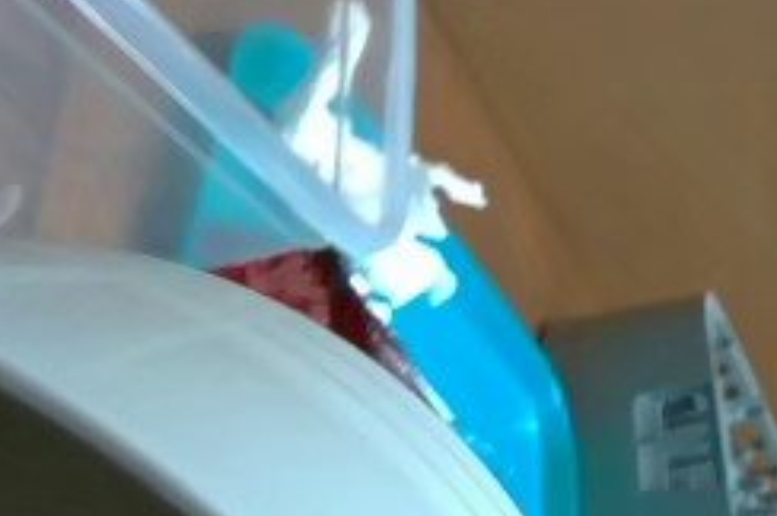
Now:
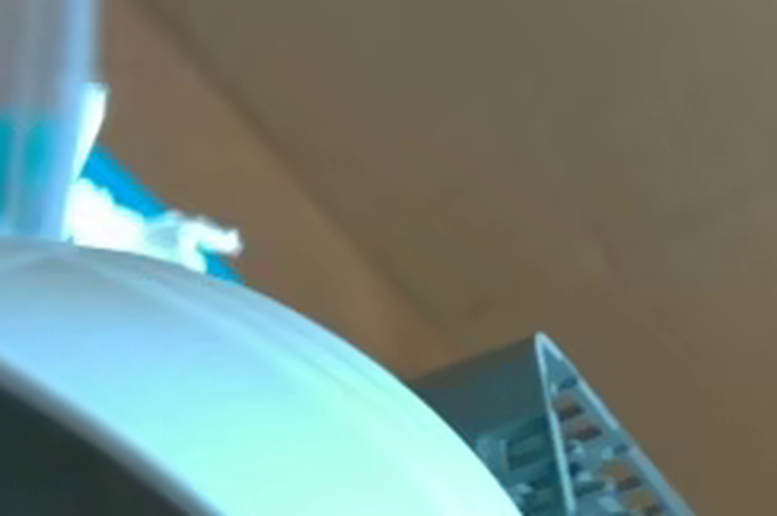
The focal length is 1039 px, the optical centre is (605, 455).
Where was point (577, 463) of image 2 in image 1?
[709, 421]
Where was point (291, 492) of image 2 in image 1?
on the gripper
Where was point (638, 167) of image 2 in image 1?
out of view
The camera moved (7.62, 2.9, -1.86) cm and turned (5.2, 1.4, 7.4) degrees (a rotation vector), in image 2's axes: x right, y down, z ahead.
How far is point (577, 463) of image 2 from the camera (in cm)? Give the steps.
Match in image 1: (709, 421)
Lens distortion: small
Without the rotation = (709, 421) rotated by (-5.2, -1.4, -7.4) degrees = (684, 504)
Shift in x = 684 - 577 = 107 px
Pixels from centre = 684 - 605 = 79 px
Depth = (focal length * move right - pixels from centre * move ahead) / shift = (1039 * 7.62 - 79 * (-1.86)) / 107 = (7917.18 - (-146.94)) / 107 = 8064.12 / 107 = 75.4 cm
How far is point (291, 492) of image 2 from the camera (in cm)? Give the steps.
Match in image 1: it moves with the camera, so can't triangulate
Estimated depth ~ 6.5 cm
